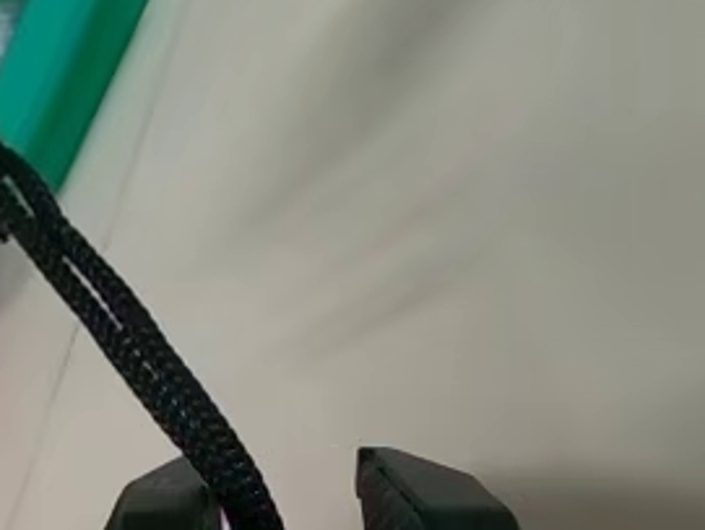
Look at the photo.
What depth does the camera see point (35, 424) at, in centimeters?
About 31.5 centimeters
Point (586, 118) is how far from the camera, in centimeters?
About 15.8 centimeters
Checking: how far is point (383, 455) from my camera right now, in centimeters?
About 10.2 centimeters
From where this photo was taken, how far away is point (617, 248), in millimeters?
About 140 millimeters
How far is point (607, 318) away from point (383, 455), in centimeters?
About 4.5 centimeters
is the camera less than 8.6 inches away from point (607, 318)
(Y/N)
Y
